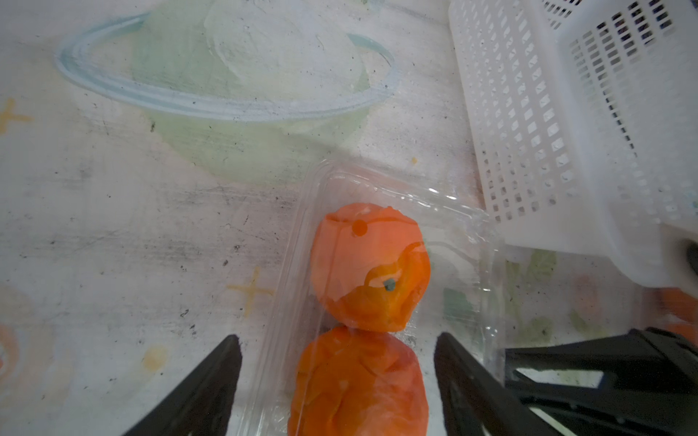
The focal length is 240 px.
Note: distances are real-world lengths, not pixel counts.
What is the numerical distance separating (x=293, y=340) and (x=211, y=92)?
18.6 centimetres

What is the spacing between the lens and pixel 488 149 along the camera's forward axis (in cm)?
22.8

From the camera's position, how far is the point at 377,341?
0.445 feet

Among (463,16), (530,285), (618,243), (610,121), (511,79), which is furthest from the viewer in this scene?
(610,121)

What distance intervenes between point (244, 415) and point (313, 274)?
0.092m

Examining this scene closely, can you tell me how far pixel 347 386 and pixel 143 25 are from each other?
10.96 inches

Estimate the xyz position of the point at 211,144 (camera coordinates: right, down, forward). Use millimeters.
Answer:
(-98, -47, 183)

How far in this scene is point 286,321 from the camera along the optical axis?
0.550ft

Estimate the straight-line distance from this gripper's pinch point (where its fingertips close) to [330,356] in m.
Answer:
0.044

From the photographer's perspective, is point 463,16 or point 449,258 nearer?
point 449,258

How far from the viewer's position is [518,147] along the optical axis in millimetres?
193

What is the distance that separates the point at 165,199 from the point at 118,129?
57 mm

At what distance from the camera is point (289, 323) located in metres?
0.168

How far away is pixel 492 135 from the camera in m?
0.222

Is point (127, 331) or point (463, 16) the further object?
point (463, 16)

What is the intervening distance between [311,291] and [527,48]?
234 mm

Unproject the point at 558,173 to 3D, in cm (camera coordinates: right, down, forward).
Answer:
(14.0, -2.3, 15.8)

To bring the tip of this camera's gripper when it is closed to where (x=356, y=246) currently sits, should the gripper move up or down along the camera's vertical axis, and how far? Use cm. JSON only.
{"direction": "up", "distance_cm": 3.2}

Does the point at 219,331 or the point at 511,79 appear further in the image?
the point at 511,79

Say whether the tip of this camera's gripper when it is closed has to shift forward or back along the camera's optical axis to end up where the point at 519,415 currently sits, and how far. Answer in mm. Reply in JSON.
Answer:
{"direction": "back", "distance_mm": 36}

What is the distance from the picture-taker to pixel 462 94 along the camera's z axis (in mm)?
278

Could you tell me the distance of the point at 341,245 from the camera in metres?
0.138

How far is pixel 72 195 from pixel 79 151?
0.028 meters

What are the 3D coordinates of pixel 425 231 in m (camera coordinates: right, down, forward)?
(0.074, 0.017, 0.216)

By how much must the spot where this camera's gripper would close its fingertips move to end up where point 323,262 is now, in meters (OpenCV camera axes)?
(-0.011, -0.023, 0.046)

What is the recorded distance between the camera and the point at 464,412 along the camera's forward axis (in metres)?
0.080

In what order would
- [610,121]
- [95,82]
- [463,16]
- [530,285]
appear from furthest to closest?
[610,121], [463,16], [530,285], [95,82]
